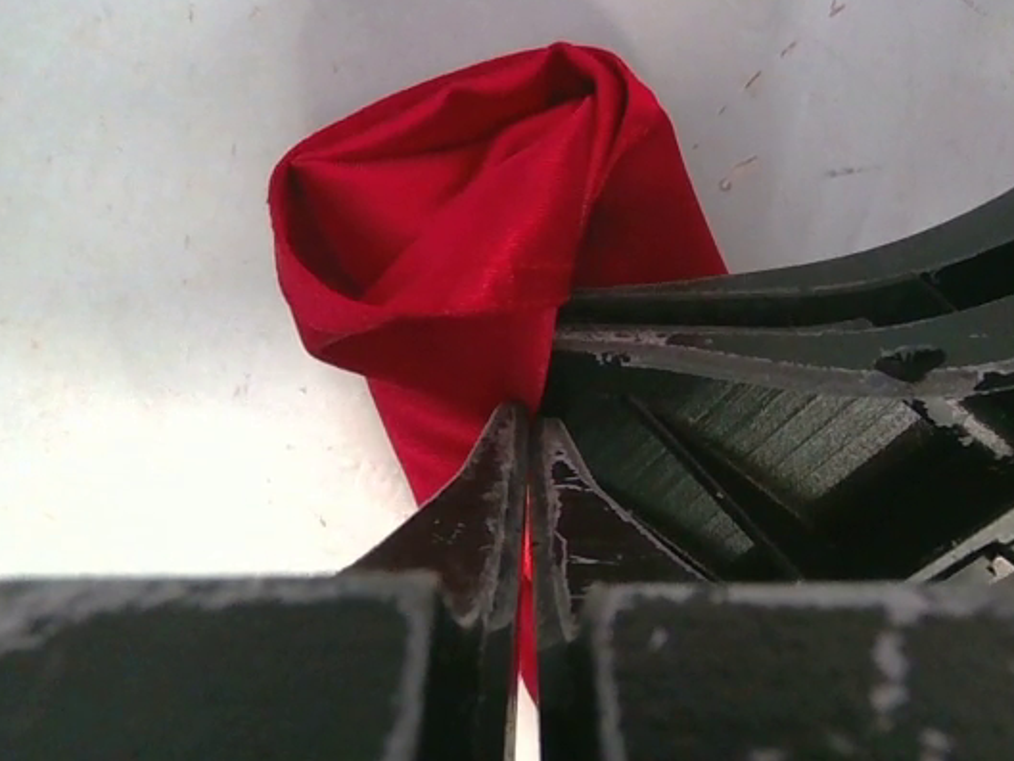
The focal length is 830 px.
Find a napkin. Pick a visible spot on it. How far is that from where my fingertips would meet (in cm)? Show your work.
Where the fingertips would meet: at (532, 437), depth ≈ 14.9 cm
Napkin: at (491, 240), depth ≈ 13.6 cm
Forward = object depth - fingertip depth = 13.6 - 14.9 = -1.3 cm
Right of the fingertips ≈ -0.7 cm
Down from the fingertips ≈ -3.4 cm
Straight-line distance = sqrt(forward^2 + right^2 + down^2) = sqrt((-1.3)^2 + (-0.7)^2 + (-3.4)^2) = 3.7 cm
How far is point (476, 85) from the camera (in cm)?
14.9
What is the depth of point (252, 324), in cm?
15.9
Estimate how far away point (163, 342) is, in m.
0.15
